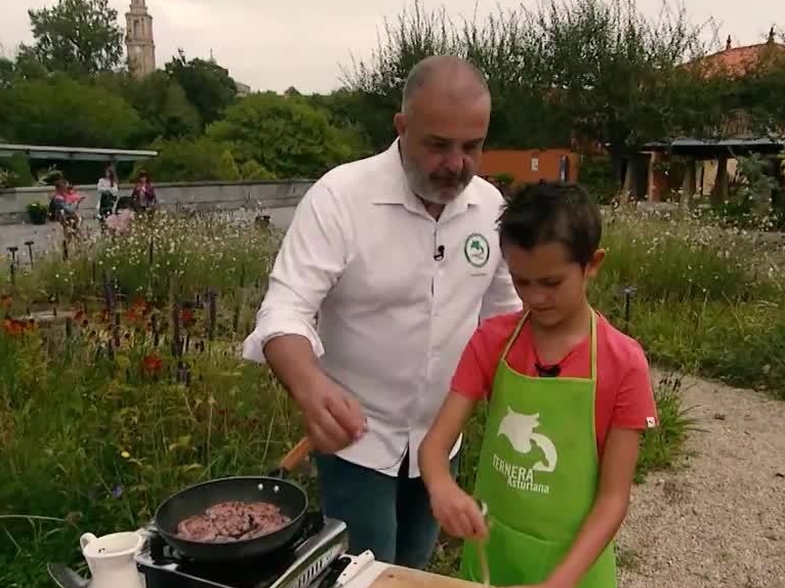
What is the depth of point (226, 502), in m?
1.590
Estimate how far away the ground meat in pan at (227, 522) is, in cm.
152.1
